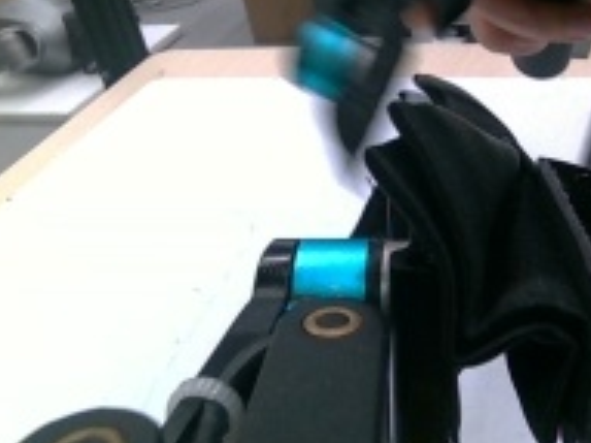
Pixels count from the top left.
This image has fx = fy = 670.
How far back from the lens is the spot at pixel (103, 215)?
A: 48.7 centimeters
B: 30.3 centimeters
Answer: A: 48.7 centimeters
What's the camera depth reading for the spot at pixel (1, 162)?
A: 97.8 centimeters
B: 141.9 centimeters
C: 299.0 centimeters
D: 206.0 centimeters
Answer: D: 206.0 centimeters
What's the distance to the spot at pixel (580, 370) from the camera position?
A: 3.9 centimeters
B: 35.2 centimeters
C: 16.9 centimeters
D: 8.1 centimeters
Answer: D: 8.1 centimeters
